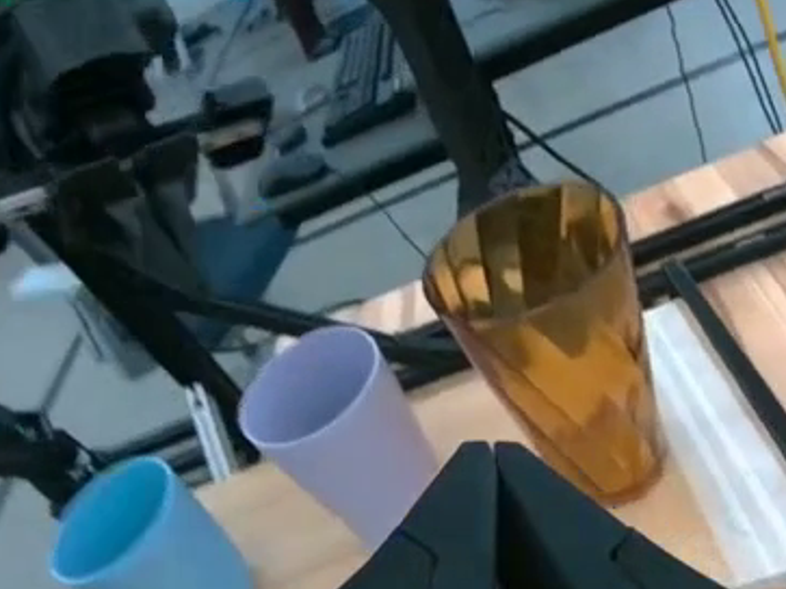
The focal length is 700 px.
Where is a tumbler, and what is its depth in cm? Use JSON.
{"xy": [559, 334], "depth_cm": 29.3}
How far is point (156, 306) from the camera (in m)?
0.622
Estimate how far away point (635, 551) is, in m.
0.070
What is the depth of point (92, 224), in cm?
35.7
